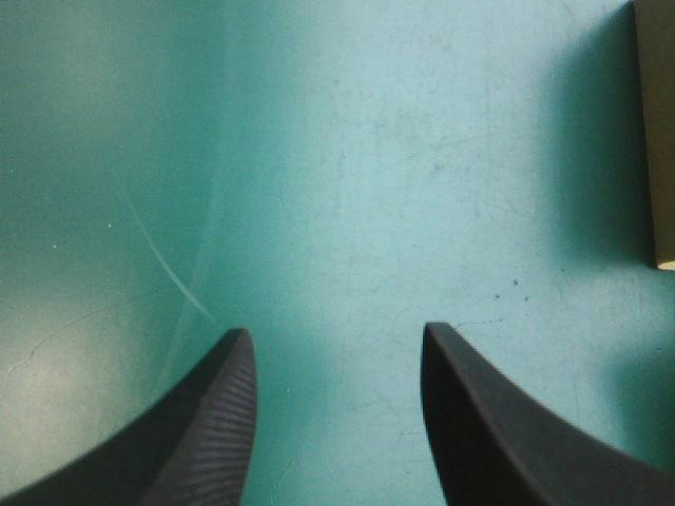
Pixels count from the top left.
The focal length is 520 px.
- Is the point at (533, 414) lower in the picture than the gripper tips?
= yes
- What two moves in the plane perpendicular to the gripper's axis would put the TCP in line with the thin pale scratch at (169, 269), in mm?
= left 87, down 47
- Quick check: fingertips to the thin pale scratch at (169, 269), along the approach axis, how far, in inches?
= 6
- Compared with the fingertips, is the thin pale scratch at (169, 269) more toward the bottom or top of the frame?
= top
